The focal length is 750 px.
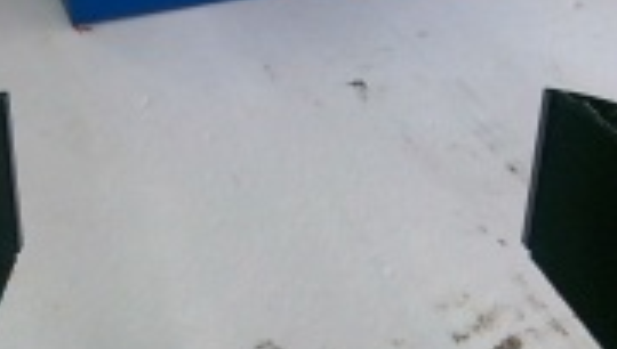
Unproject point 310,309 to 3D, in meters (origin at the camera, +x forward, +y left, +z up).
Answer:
(0.265, 0.001, -0.046)

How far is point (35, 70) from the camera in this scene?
32.6 centimetres

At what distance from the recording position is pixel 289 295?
267 millimetres

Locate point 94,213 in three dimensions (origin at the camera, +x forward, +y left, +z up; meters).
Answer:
(0.276, 0.081, -0.015)

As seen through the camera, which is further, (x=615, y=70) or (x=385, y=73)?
(x=615, y=70)

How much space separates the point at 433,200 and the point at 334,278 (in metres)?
0.06

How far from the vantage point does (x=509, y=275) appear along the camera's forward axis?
289mm

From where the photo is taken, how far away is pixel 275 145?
0.32 meters

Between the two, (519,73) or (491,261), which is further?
(519,73)

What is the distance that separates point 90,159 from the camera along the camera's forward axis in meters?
0.29

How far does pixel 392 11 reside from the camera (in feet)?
1.31

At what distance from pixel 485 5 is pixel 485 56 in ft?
0.16

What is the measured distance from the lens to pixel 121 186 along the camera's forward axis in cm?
28.8

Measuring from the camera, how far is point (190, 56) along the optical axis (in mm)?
349

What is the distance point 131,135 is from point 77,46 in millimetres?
67

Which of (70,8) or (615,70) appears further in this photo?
(615,70)

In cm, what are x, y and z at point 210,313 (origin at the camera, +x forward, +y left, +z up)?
(25.7, 3.4, -4.7)

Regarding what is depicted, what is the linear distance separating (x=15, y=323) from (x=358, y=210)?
0.13 metres

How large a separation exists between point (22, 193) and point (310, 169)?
0.378ft

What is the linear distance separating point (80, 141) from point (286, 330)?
116 millimetres

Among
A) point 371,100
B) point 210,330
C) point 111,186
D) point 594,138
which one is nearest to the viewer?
point 594,138

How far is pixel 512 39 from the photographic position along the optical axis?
396 millimetres

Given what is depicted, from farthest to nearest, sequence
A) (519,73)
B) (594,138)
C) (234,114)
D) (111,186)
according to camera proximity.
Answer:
1. (519,73)
2. (234,114)
3. (111,186)
4. (594,138)
